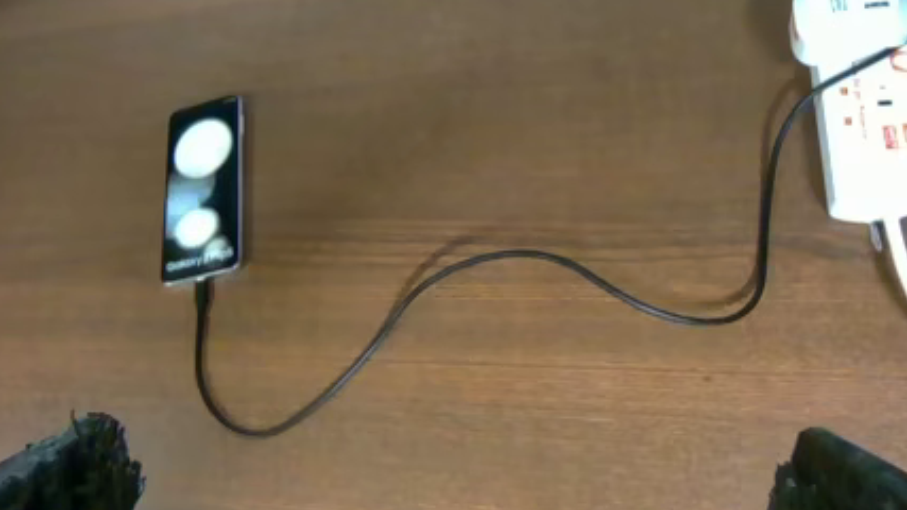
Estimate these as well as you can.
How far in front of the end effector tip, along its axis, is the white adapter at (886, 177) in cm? ~31.4 cm
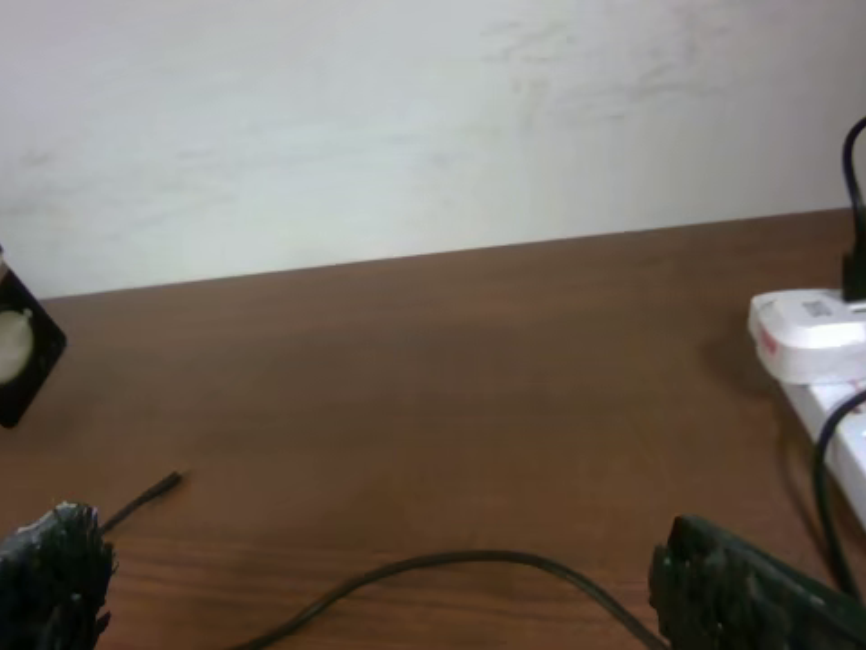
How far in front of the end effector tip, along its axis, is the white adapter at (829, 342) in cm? ~19.7 cm
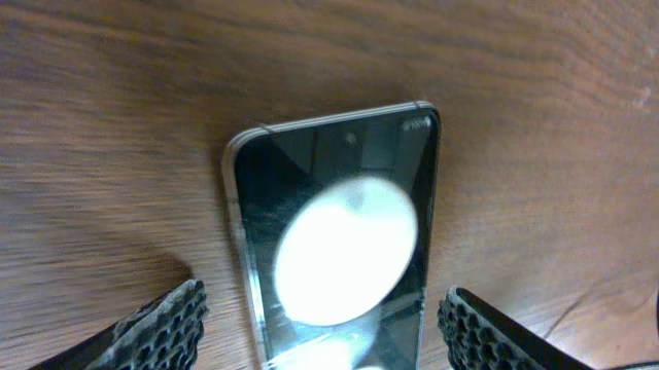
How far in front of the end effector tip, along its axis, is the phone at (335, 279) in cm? ~1.9 cm
